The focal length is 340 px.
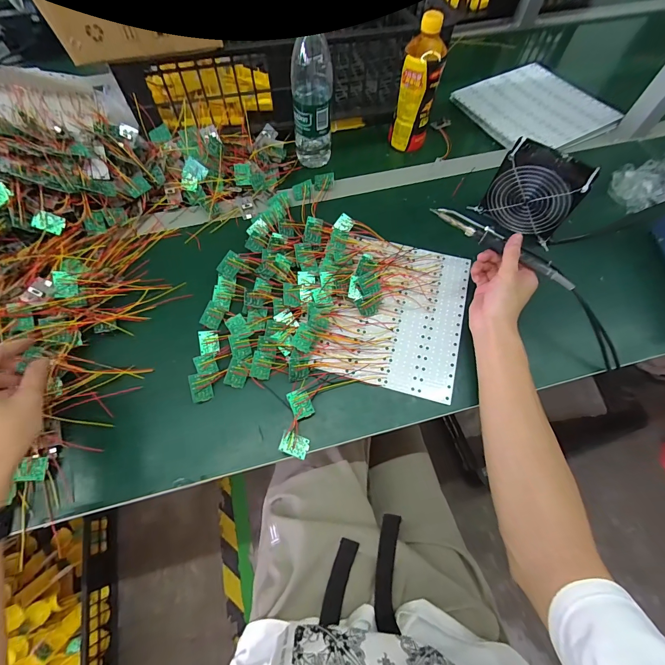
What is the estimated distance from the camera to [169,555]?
0.990 meters

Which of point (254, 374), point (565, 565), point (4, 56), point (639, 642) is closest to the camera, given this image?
point (639, 642)

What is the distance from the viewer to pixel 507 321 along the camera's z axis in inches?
16.65

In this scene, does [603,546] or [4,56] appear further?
[603,546]

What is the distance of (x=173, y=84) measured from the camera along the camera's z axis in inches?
23.19

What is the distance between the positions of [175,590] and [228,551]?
0.548 ft

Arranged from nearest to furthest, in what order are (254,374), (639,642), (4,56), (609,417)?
(639,642)
(254,374)
(4,56)
(609,417)

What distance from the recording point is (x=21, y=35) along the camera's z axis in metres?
0.775

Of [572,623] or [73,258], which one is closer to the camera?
[572,623]

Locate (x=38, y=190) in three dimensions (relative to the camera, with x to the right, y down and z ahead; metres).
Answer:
(-0.416, -0.201, 0.475)

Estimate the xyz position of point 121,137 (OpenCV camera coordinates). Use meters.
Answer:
(-0.348, -0.321, 0.552)

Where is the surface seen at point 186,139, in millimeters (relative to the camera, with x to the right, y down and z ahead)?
(-238, -314, 547)

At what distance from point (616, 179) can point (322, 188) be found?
0.514 m

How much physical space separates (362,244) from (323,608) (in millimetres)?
506

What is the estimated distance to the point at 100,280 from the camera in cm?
49.0

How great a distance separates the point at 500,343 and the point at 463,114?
0.543 m

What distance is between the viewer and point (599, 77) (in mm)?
920

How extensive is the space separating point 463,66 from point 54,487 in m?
1.245

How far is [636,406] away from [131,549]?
64.26 inches

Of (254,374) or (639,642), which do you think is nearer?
(639,642)

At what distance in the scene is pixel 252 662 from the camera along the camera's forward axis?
0.389 m

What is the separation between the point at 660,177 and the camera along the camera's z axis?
1.869 feet

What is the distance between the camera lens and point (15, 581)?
2.837 feet
